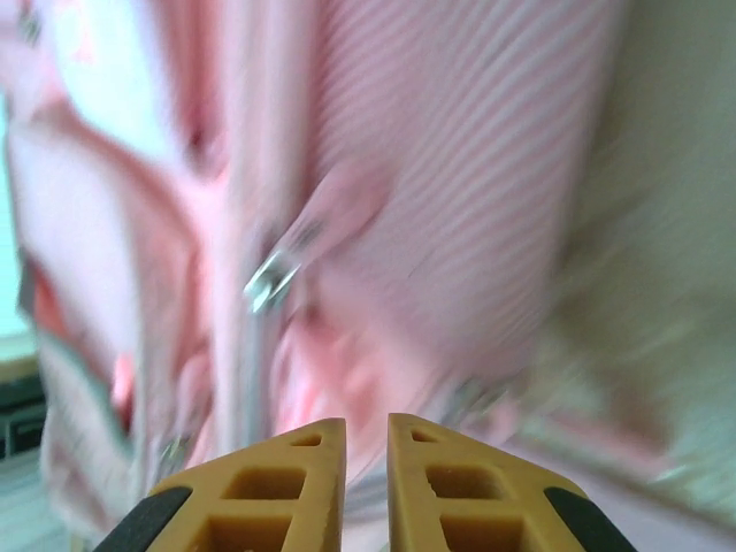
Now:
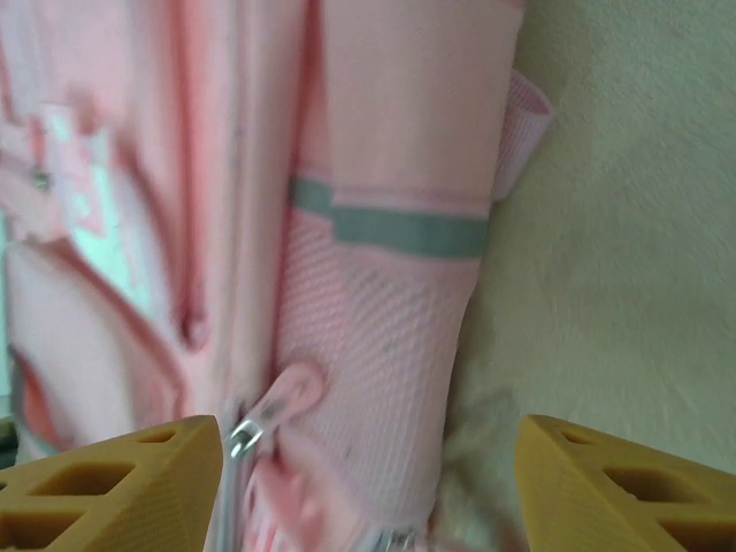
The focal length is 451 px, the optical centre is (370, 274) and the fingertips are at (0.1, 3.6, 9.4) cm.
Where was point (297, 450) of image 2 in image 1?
[344, 297]
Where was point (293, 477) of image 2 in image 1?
[338, 336]
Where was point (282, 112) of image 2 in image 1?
out of view
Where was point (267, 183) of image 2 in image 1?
out of view
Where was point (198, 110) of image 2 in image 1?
out of view
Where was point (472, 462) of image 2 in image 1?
[586, 302]
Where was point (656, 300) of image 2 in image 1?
out of view
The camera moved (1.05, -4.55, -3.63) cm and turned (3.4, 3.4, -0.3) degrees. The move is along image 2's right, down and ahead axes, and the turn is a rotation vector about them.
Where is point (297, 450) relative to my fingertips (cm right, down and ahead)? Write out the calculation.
In image 1: (344, 297)
Lens distortion: small
Corrected for the turn = (344, 297) rotated by (-3.4, -3.4, 0.3) degrees = (317, 324)
Parallax in y = 324 - 450 = -126 px
Pixels from centre = 324 - 274 = 50 px
Depth = (focal length * move down - pixels from centre * move ahead) / parallax = (451 * (-4.55) - 50 * (-3.63)) / (-126) = (-2052.05 - (-181.5)) / (-126) = -1870.55 / (-126) = 14.8 cm
Right of the camera = (x - centre x) * depth / focal length = (297 - 370) * 14.8 / 451 = -2.4 cm
Down from the camera = (y - centre y) * depth / focal length = (450 - 274) * 14.8 / 451 = 5.8 cm
Offset = (right, down, depth) - fingertips = (-2.4, 5.8, 14.8) - (0.1, 3.6, 9.4) = (-2.5, 2.2, 5.4) cm
Between the fingers? no
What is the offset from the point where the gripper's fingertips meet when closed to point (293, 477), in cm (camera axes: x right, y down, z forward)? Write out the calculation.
In image 1: (338, 336)
Lens distortion: small
Corrected for the turn = (338, 336) rotated by (-3.4, -3.4, 0.3) degrees = (310, 364)
Parallax in y = 364 - 477 = -113 px
Pixels from centre = 364 - 274 = 90 px
Depth = (focal length * move down - pixels from centre * move ahead) / parallax = (451 * (-4.55) - 90 * (-3.63)) / (-113) = (-2052.05 - (-326.7)) / (-113) = -1725.35 / (-113) = 15.3 cm
Right of the camera = (x - centre x) * depth / focal length = (293 - 370) * 15.3 / 451 = -2.6 cm
Down from the camera = (y - centre y) * depth / focal length = (477 - 274) * 15.3 / 451 = 6.9 cm
Offset = (right, down, depth) - fingertips = (-2.6, 6.9, 15.3) - (0.1, 3.6, 9.4) = (-2.7, 3.3, 5.9) cm
Between the fingers? no
